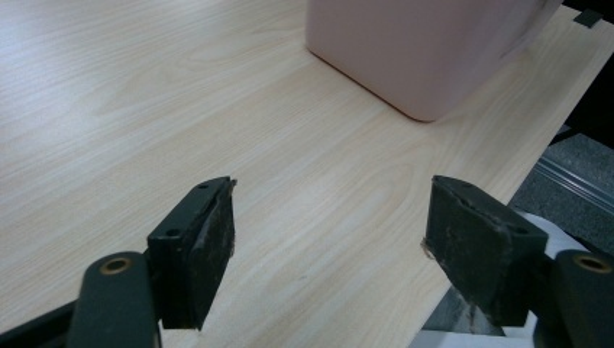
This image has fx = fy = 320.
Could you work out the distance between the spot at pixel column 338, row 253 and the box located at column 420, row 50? Around 14.5 cm
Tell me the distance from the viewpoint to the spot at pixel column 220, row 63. Around 27.0 cm
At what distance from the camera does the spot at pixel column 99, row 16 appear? Around 29.8 cm
